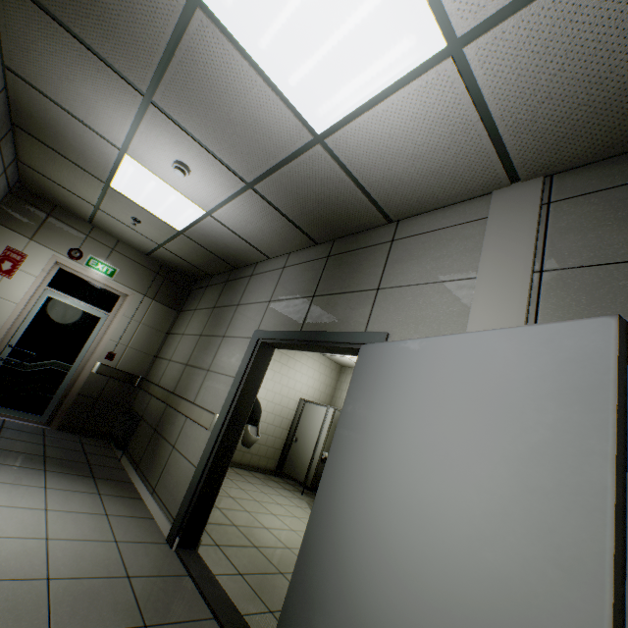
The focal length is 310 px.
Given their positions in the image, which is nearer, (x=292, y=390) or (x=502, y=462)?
(x=502, y=462)

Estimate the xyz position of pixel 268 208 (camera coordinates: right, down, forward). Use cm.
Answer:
(-48, -110, 329)

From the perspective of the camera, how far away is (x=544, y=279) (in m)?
1.72

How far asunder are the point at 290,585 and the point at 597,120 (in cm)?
300

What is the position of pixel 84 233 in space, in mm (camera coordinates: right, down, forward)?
(-3976, -1405, 5449)

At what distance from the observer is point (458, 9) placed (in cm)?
141

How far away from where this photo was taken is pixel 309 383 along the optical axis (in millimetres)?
8648

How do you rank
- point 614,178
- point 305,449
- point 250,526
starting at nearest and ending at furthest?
point 614,178 < point 250,526 < point 305,449

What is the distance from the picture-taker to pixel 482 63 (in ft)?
5.11

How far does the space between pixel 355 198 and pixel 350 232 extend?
491mm

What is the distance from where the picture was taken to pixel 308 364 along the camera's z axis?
28.4 ft

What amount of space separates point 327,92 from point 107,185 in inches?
136

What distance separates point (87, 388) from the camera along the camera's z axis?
5.41m

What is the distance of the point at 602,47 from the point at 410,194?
4.06 ft

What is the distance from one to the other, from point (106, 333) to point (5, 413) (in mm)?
1767

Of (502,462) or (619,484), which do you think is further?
(502,462)

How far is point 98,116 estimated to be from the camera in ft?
9.37

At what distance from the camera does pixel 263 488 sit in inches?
244

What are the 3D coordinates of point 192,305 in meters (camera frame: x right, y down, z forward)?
(-2.27, -0.16, 5.89)

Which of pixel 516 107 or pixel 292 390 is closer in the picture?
pixel 516 107

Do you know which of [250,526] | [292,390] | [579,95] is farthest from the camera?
[292,390]

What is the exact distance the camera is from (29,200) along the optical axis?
4992mm

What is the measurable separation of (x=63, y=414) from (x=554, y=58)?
702 cm
